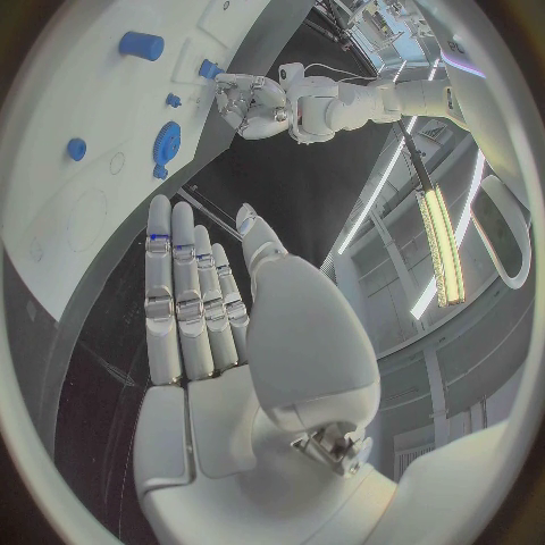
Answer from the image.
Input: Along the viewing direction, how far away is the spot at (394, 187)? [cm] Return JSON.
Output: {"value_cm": 220.2}
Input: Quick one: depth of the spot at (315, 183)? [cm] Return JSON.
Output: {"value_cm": 106.0}
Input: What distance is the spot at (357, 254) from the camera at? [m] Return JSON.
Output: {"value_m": 2.725}
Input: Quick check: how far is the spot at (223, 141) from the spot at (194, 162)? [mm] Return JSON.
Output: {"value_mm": 232}
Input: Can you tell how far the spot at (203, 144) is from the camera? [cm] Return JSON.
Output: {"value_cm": 35.8}
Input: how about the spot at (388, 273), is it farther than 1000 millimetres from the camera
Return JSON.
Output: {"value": true}
